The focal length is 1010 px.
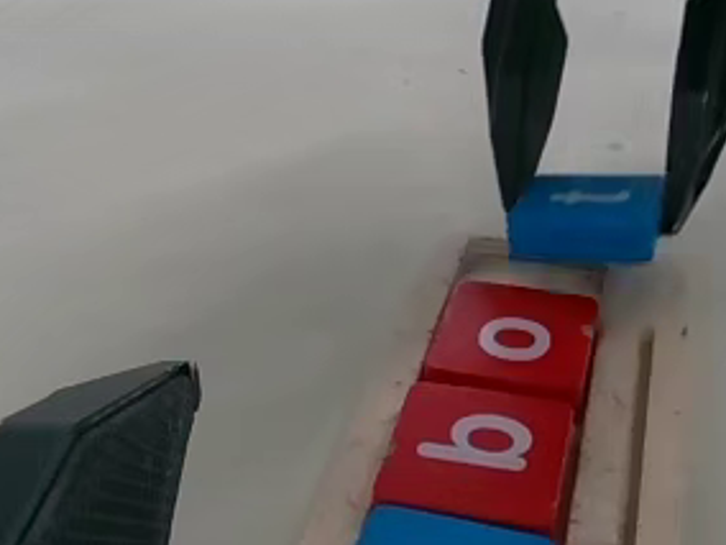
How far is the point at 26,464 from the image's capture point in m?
0.072

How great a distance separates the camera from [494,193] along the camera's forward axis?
0.807 feet

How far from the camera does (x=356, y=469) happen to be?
16.8 cm

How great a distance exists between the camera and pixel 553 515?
14.9 centimetres

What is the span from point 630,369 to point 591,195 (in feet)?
0.152

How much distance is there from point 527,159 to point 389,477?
3.51 inches

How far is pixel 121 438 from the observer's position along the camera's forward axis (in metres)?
0.081

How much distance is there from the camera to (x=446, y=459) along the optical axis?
0.162 meters

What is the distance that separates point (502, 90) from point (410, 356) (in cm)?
6.1

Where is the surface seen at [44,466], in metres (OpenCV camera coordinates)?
(-0.022, 0.014, 0.071)

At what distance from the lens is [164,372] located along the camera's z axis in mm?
98

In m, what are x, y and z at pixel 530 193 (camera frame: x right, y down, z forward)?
(0.037, -0.017, 0.219)

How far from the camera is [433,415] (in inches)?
6.76

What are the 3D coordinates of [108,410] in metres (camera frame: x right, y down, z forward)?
(-0.020, 0.011, 0.081)

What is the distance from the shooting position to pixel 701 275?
216 mm

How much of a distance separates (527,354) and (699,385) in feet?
0.121
